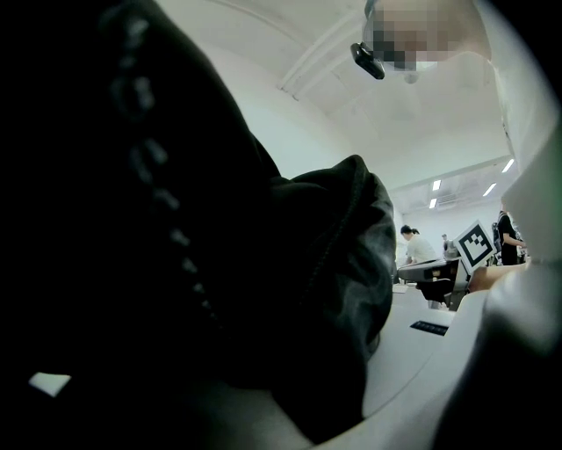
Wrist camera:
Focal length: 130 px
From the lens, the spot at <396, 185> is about 215.0 cm away.
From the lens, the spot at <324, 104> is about 134.0 cm away.
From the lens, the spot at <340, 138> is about 158.3 cm away.
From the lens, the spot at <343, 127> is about 166.6 cm away.
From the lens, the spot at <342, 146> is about 157.6 cm away.
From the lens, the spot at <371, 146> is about 190.1 cm away.
